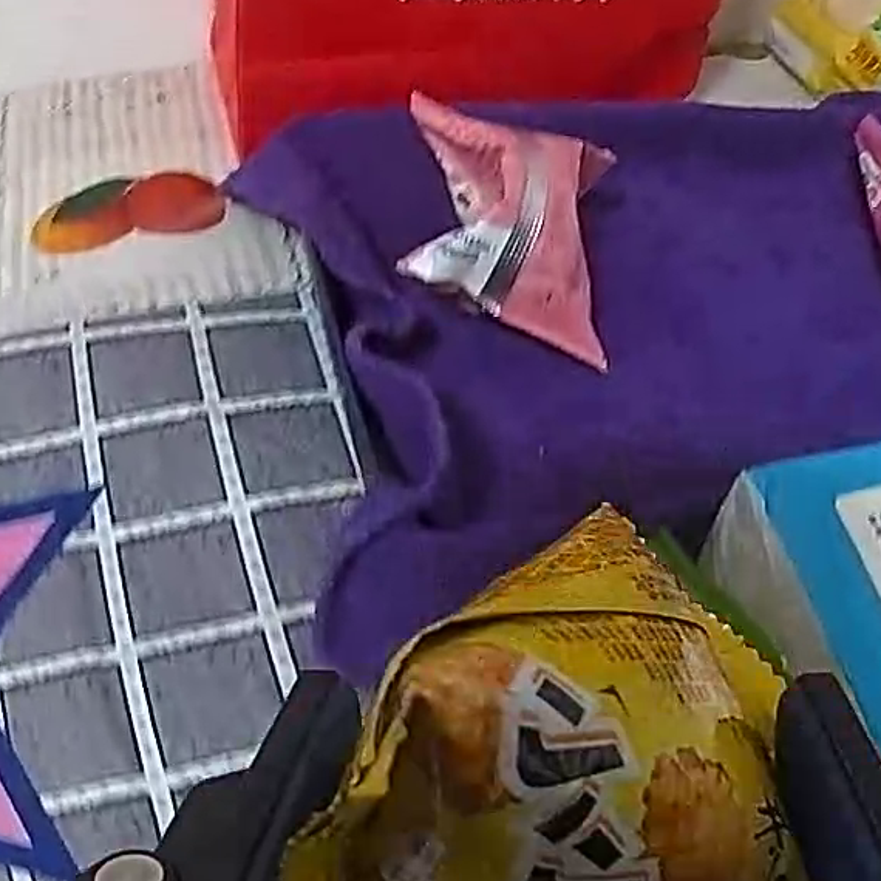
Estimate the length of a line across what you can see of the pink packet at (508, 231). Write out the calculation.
Physical size ≈ 6.5 cm
Endpoints: (485, 312), (538, 131)
Apparent size = √((538 - 485)² + (312 - 131)²) = 189 px
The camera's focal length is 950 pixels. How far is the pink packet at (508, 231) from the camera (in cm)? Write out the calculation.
Distance from the camera = focal length × physical size / apparent size = 950 × 6.5 / 189 = 32.7 cm
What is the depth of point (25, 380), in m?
0.28
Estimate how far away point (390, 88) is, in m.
0.38
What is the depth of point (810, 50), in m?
0.52
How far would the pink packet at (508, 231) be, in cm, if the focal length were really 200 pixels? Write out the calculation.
Distance from the camera = focal length × physical size / apparent size = 200 × 6.5 / 189 = 6.9 cm
